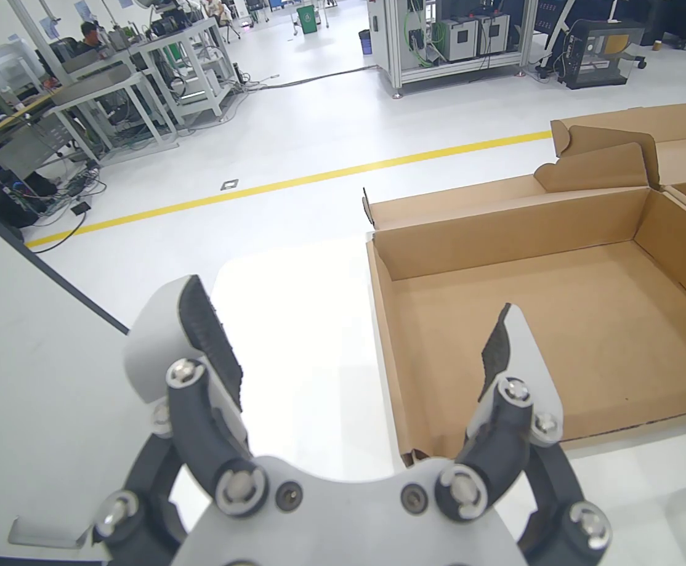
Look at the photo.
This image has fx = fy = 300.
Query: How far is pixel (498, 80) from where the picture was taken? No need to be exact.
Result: ~2.6m.
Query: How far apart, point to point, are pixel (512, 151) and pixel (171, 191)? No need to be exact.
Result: ~2.5m.
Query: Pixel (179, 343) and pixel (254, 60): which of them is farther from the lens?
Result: Pixel (254, 60).
